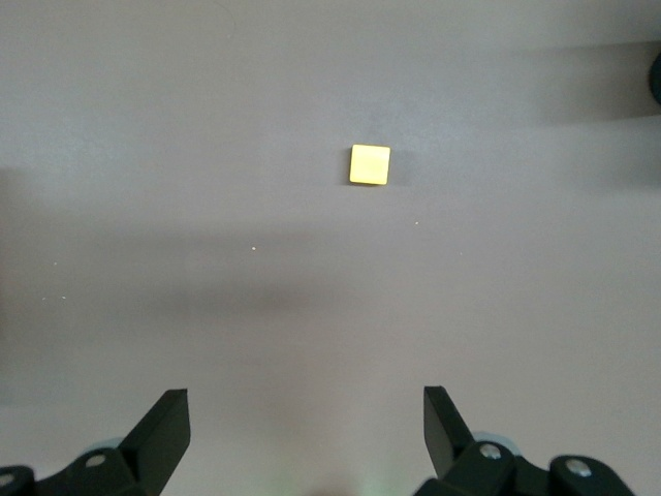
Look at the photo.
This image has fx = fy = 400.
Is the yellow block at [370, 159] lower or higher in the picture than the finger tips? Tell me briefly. The yellow block at [370, 159] is higher in the picture.
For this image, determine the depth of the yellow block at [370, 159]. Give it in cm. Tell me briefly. Around 53.5 centimetres.
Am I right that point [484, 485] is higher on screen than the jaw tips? No.
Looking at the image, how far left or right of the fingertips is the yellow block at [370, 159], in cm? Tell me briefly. For the yellow block at [370, 159]: 6.4 centimetres right.
